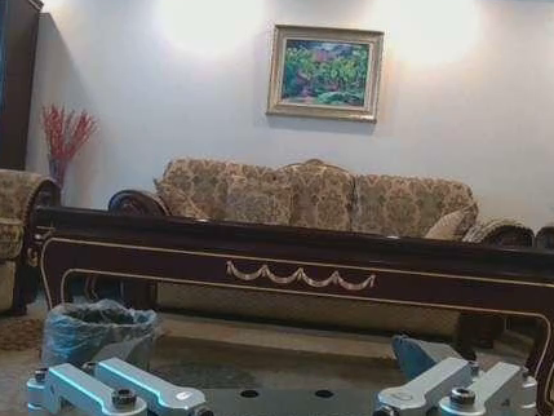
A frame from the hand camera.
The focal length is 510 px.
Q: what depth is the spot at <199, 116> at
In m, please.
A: Around 3.77 meters
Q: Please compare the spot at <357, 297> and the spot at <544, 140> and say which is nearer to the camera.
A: The spot at <357, 297>
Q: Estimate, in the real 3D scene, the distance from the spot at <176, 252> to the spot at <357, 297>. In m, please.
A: Around 0.58 meters
